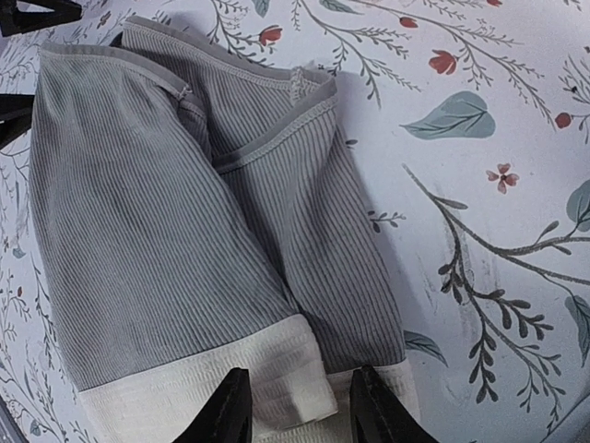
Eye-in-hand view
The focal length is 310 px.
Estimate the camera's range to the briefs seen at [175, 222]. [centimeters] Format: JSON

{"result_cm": 11.1}

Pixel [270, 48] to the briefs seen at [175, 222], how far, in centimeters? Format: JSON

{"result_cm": 8.6}

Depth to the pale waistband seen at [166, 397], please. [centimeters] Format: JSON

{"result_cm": 10.1}

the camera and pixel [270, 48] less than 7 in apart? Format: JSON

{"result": true}

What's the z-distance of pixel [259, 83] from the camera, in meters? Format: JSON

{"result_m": 0.124}

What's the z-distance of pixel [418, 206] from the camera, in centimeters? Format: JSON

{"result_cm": 9.9}

